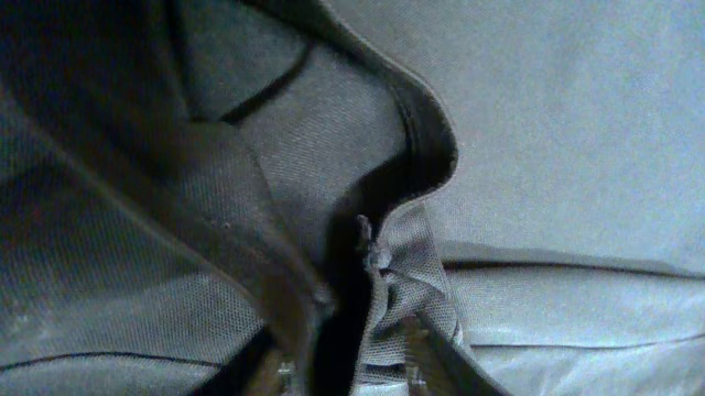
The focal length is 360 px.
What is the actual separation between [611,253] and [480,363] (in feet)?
0.302

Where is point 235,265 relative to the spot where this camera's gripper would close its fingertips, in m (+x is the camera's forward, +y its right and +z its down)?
(0.016, -0.036, -0.013)

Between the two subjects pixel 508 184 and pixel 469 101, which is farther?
pixel 508 184

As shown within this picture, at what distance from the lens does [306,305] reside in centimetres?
12.9

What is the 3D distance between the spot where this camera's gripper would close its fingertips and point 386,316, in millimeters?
46

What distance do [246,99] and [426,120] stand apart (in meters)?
0.058

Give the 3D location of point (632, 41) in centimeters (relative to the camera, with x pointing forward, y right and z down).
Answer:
(13.8, 10.9, -6.2)

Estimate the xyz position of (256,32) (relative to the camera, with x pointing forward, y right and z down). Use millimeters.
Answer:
(94, -26, -44)

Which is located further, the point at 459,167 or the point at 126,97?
the point at 459,167

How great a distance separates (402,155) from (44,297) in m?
0.113

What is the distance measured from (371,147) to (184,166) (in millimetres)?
56

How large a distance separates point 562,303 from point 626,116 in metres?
0.098

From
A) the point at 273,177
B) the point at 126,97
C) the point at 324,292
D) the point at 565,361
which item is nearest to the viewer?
the point at 126,97

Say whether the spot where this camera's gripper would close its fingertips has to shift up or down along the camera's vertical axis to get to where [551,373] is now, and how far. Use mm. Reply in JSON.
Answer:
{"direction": "down", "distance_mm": 73}

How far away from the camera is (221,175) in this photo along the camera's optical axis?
10.2cm

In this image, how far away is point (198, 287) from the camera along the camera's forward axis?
0.112m

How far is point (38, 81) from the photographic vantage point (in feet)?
0.272

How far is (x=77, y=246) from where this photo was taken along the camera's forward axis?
96 mm

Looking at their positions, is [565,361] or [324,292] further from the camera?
[565,361]

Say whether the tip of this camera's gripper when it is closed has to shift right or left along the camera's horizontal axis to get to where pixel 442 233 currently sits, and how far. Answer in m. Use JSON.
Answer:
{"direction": "right", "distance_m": 0.036}

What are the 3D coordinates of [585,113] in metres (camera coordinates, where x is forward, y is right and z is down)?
(0.145, 0.095, -0.035)

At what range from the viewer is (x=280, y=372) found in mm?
80

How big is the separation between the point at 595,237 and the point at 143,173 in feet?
0.655

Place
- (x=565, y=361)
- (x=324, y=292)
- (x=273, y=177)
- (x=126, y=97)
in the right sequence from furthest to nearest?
(x=565, y=361) > (x=324, y=292) > (x=273, y=177) > (x=126, y=97)

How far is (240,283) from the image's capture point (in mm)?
112

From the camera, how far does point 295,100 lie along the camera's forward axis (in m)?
0.104

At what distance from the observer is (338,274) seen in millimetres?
131
